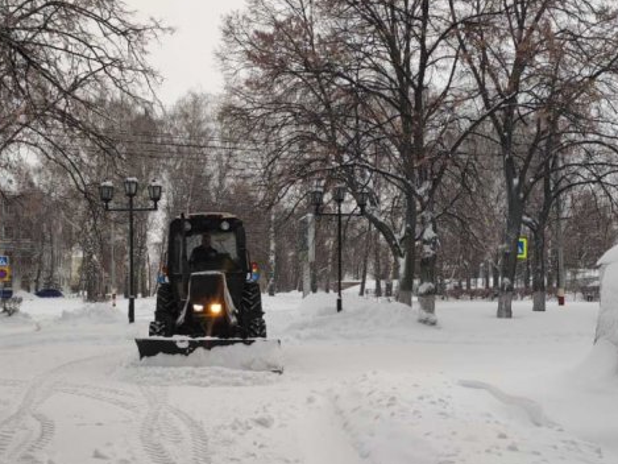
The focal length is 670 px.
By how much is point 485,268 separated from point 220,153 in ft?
85.9

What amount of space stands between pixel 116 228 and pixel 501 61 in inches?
1218

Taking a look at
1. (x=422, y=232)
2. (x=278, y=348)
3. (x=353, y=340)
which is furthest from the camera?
(x=422, y=232)

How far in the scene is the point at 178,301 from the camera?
39.3 feet

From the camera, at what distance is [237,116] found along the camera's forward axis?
1908 cm

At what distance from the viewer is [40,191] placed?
22.9m

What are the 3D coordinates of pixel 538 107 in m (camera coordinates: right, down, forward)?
(6.20, -3.37, 17.59)

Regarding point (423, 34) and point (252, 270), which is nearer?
point (252, 270)

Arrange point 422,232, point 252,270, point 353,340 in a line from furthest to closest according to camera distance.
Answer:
point 422,232 → point 353,340 → point 252,270

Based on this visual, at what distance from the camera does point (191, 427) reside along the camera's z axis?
21.2ft

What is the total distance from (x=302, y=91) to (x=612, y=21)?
9224 millimetres

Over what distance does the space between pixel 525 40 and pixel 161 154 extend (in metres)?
21.7

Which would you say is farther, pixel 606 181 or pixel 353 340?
pixel 606 181

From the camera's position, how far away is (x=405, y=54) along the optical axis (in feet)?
64.3

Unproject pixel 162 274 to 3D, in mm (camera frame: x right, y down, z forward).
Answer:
(-2656, 785, 12497)

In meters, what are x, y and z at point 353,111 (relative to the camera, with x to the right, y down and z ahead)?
(1.35, -3.59, 19.80)

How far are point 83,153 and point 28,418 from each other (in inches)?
506

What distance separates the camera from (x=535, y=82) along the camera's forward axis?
19.4 meters

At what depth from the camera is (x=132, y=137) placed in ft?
57.7

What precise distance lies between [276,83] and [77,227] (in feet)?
73.6

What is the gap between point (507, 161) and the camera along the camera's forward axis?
2034 cm

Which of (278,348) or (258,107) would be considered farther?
(258,107)

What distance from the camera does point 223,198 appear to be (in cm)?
3890
